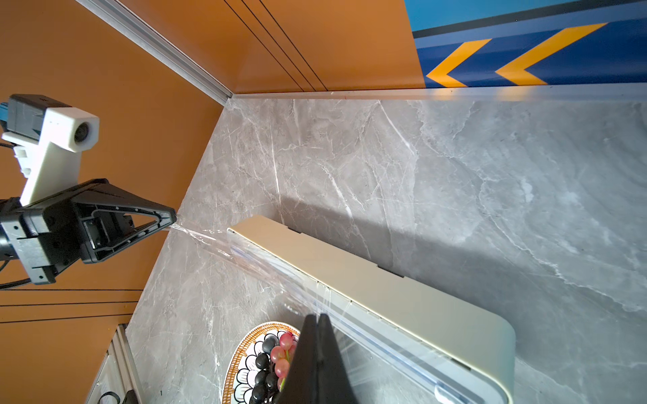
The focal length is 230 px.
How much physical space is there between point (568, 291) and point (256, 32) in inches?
20.98

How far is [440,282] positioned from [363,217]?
123mm

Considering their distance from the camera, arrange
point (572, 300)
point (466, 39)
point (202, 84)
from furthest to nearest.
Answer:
point (202, 84)
point (466, 39)
point (572, 300)

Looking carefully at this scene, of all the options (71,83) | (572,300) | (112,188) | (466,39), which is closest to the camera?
(572,300)

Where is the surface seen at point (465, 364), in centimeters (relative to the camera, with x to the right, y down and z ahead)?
(10.7, 11.2, 16.3)

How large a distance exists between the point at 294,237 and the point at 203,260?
0.314m

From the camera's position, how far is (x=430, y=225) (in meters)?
0.281

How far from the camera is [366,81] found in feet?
1.352

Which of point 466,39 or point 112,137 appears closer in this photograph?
point 466,39

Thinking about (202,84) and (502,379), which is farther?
(202,84)

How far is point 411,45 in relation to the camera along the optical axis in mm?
306

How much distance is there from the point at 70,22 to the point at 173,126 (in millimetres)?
259

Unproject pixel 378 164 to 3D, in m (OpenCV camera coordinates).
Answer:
(0.094, -0.047, 0.346)

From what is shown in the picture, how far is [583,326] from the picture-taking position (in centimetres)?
19.2

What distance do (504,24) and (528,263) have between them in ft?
0.757

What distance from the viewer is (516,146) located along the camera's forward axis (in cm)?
25.5

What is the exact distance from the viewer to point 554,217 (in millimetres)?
221

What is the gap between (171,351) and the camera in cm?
49.9

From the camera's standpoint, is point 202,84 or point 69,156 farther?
point 202,84

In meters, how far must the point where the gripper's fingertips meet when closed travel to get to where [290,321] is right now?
0.291

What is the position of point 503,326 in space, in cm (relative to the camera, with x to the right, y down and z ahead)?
(15.5, 10.0, 18.7)

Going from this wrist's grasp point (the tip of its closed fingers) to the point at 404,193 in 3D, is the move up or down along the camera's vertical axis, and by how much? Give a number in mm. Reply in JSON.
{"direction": "up", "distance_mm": 56}

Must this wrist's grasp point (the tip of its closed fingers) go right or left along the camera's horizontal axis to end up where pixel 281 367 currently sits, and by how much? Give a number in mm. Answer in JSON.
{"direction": "left", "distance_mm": 45}

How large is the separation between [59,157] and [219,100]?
0.577m

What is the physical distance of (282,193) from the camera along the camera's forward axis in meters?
0.445

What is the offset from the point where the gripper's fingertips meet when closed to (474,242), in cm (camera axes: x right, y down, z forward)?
(17.5, -0.4, 15.6)

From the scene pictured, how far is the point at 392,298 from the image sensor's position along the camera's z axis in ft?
0.715
